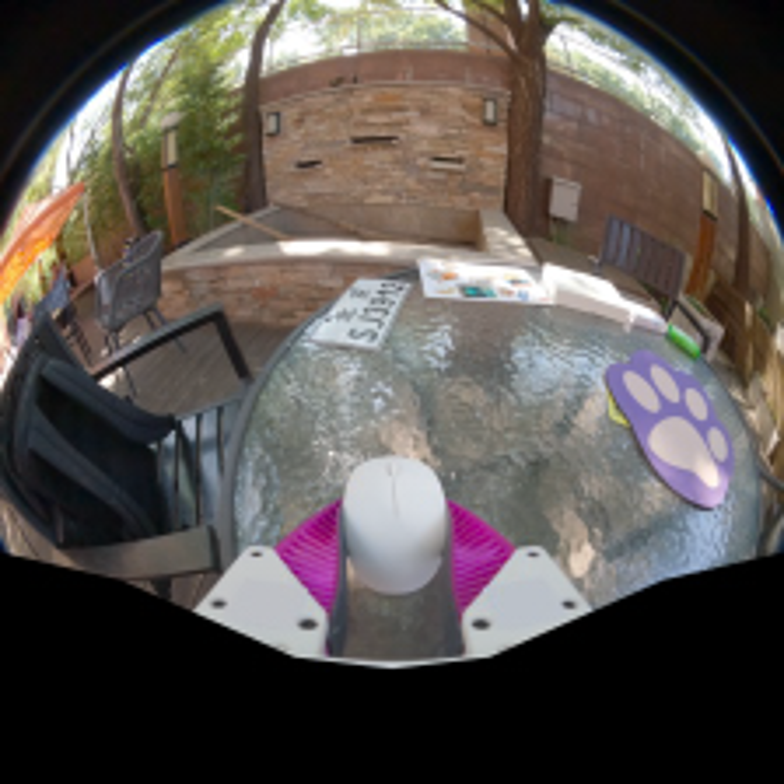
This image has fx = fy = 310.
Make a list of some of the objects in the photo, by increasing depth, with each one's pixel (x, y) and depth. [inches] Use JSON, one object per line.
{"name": "white printed paper", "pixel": [365, 313], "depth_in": 15.2}
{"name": "white box", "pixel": [568, 288], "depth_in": 16.3}
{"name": "white printed paper", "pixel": [477, 281], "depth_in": 18.4}
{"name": "gray electrical box", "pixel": [565, 194], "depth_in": 87.4}

